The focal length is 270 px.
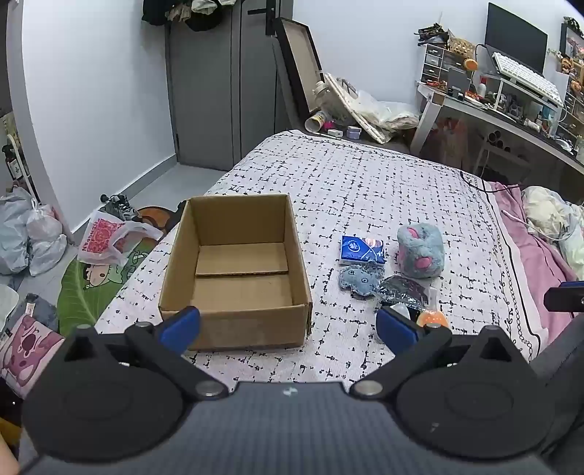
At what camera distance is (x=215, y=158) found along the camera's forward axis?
1590mm

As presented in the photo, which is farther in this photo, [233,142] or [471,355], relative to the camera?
[233,142]

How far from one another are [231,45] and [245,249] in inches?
49.41

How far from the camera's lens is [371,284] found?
37.6 cm

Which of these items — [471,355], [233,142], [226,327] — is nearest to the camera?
[471,355]

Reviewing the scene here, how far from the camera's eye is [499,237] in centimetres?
48.1

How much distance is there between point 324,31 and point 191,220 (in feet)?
3.765

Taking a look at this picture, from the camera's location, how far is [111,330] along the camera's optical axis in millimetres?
294

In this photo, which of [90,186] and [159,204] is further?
[159,204]

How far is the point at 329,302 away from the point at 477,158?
104.1 cm

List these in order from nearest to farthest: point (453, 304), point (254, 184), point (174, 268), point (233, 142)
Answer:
point (174, 268) → point (453, 304) → point (254, 184) → point (233, 142)

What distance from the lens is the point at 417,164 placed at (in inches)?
27.52

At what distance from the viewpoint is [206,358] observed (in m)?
0.301

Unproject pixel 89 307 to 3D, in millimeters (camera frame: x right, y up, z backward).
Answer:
(-752, -237, -802)

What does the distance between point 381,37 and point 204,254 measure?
1175 millimetres

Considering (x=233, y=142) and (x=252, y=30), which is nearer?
(x=252, y=30)

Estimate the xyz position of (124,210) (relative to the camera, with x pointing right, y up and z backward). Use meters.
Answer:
(-0.784, 0.158, -1.117)

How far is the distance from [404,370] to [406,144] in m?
1.079

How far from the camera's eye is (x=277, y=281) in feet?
1.273

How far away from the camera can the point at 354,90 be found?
94.1 cm

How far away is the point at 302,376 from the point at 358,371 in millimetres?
66

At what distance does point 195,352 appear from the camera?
0.306 metres

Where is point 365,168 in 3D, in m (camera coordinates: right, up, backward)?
(0.197, 0.197, -0.670)
